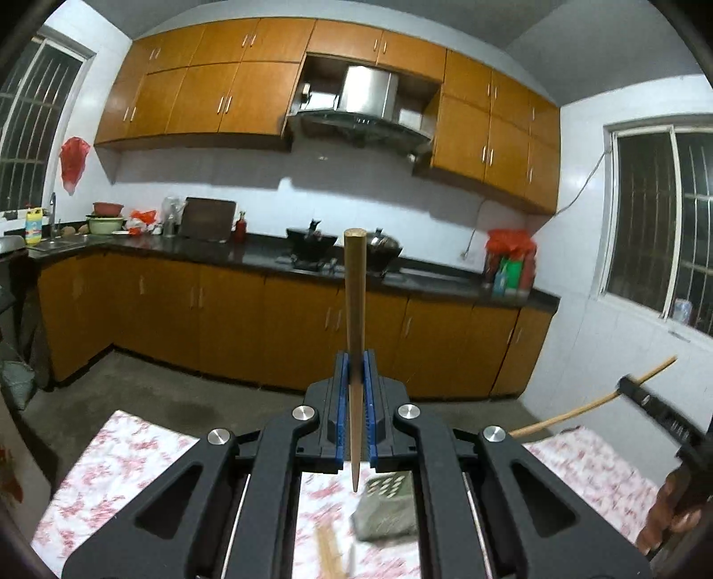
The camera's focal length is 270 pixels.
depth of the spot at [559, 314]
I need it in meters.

1.60

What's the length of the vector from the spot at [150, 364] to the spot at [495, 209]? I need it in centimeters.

283

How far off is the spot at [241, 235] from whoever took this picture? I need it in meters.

1.77

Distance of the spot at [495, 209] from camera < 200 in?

yes

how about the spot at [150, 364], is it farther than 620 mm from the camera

yes

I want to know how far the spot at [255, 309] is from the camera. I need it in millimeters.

1390

